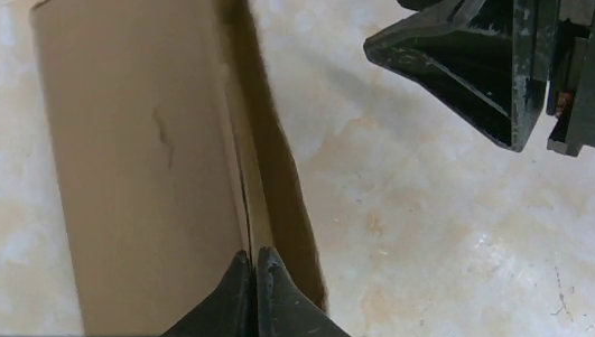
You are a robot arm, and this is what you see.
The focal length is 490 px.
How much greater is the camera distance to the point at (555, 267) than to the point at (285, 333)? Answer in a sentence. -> Depth difference is 21.1cm.
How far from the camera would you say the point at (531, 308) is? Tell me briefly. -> Around 28.8cm.
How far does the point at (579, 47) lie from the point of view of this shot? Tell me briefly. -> Estimated at 14.5cm.
